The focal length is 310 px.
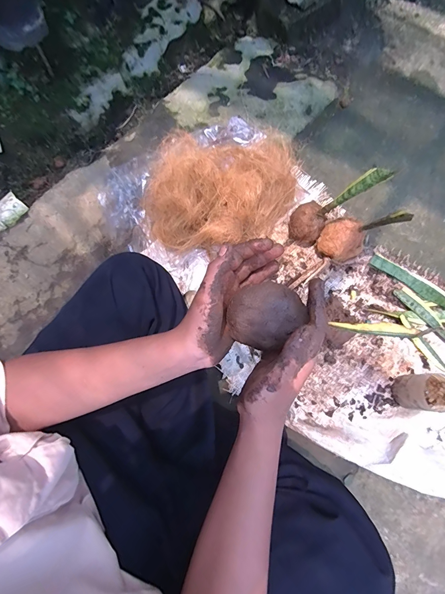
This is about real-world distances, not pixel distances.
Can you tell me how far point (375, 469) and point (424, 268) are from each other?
45.3 cm

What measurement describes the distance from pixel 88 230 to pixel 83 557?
25.75 inches

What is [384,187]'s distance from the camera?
0.777 m

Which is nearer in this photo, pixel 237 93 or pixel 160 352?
pixel 160 352

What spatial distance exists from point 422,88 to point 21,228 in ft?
3.741

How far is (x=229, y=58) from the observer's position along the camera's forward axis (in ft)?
3.029

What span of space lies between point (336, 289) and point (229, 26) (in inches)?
39.38

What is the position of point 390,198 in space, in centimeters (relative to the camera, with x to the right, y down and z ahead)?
(41.8, -24.5, 77.0)

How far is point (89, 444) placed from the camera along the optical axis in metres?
0.400

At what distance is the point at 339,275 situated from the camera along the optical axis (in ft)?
2.354

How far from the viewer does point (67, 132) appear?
35.15 inches

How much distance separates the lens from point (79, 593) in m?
0.258

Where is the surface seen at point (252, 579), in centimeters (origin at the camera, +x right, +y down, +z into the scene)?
(2.7, 25.5, 28.0)

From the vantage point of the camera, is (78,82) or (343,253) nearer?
(343,253)

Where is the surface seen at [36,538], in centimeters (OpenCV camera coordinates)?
(-15.3, 19.9, 25.6)

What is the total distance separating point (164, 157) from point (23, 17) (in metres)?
0.363

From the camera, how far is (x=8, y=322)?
69.8 centimetres

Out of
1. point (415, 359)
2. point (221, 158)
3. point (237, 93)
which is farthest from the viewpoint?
point (237, 93)

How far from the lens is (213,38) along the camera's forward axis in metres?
1.041

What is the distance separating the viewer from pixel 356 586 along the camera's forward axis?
0.360 m

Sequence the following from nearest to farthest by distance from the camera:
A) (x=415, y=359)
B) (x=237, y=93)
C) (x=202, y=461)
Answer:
(x=202, y=461), (x=415, y=359), (x=237, y=93)

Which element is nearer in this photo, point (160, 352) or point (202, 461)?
point (160, 352)

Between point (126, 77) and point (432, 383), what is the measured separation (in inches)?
45.05
